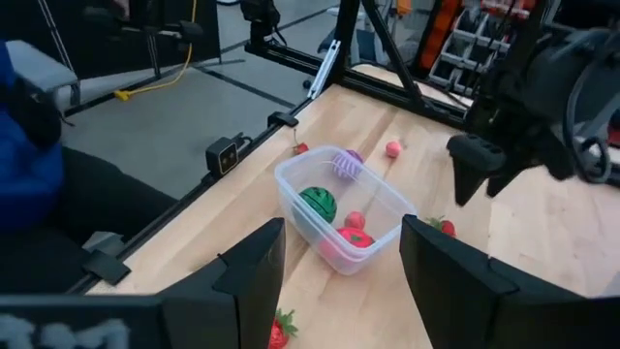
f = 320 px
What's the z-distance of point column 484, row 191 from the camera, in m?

0.57

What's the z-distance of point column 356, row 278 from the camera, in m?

0.40

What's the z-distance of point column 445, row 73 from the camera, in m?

2.24

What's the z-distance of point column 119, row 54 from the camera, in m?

2.13

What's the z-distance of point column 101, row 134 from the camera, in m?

1.75

